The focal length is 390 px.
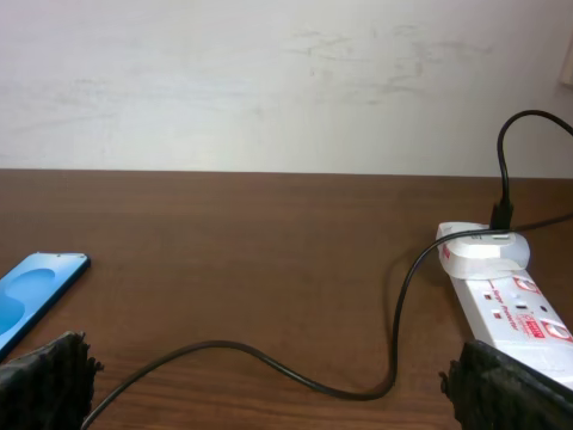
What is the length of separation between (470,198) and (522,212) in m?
0.064

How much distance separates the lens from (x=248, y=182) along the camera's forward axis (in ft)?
1.982

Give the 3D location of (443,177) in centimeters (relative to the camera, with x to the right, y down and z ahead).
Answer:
(24.6, -5.9, 61.4)

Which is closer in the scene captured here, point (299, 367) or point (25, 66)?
point (299, 367)

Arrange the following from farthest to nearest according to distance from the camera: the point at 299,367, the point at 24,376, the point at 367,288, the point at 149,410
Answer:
the point at 367,288 → the point at 299,367 → the point at 149,410 → the point at 24,376

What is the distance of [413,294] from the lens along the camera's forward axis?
37.2 centimetres

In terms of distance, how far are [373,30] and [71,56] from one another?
1.459ft

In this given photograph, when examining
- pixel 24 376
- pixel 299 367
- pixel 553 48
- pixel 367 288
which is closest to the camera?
pixel 24 376

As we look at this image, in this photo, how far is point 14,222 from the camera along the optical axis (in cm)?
50.1

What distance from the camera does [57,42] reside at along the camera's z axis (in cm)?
56.1

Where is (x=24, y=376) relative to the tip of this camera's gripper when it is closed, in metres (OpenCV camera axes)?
(-0.045, -0.004, -0.025)

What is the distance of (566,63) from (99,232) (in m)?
0.659

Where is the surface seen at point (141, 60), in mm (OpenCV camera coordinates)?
(-215, -230, 566)

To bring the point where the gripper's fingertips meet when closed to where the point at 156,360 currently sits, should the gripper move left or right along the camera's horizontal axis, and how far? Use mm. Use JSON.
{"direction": "left", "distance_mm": 99}

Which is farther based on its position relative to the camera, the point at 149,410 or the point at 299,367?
the point at 299,367

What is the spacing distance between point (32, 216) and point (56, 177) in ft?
0.464

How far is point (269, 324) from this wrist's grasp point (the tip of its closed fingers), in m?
0.252

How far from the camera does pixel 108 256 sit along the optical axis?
432mm

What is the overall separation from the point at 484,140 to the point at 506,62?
111mm

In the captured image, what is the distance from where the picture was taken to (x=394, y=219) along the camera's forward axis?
501mm

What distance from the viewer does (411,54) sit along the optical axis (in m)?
0.541

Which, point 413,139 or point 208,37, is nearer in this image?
point 208,37

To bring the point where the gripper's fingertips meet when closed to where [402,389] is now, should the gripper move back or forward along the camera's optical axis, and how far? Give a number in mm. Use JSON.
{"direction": "forward", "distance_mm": 187}

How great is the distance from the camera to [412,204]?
21.01 inches

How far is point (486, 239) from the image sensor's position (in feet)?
1.139

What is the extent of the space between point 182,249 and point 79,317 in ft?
0.428

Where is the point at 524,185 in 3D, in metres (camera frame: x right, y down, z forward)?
(0.356, -0.044, 0.587)
